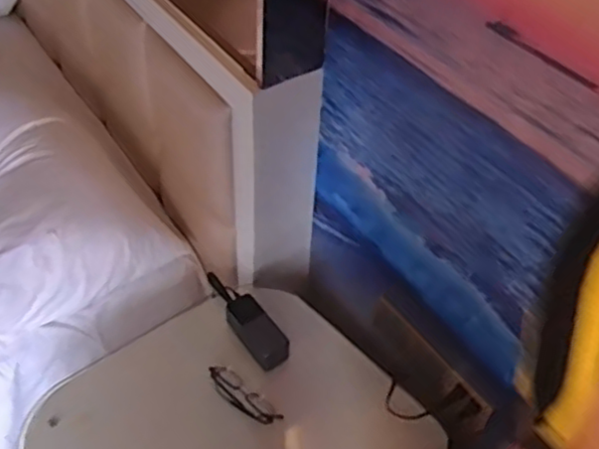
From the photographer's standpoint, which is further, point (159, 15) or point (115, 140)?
point (115, 140)

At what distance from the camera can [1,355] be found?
48.31 inches

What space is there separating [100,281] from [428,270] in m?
0.591

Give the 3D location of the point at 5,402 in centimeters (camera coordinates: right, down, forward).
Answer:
(-53.2, 32.2, 122.9)

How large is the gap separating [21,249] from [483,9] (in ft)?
2.734

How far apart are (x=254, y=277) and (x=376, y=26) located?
1.777ft

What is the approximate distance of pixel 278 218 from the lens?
119.7cm

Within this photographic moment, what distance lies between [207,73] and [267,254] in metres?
0.341

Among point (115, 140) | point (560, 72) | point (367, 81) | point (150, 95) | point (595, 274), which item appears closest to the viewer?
point (595, 274)

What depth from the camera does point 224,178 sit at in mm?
1263

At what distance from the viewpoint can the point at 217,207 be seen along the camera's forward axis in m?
1.303

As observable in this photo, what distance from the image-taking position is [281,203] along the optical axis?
1179 mm

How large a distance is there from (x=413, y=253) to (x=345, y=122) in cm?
22.3

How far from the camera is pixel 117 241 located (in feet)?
4.112

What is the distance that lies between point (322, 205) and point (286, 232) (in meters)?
0.082

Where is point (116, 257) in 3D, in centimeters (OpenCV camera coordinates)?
(-33.9, 6.2, 125.6)

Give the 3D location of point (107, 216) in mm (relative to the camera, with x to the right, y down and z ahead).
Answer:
(-356, -16, 1249)

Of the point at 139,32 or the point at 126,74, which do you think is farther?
the point at 126,74

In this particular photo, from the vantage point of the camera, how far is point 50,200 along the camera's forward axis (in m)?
1.243

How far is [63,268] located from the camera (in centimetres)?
118.6

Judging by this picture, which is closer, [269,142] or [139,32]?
[269,142]

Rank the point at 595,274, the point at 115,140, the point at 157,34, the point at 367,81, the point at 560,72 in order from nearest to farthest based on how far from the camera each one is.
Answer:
the point at 595,274 → the point at 560,72 → the point at 367,81 → the point at 157,34 → the point at 115,140

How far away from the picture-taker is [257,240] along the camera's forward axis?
122.1 cm
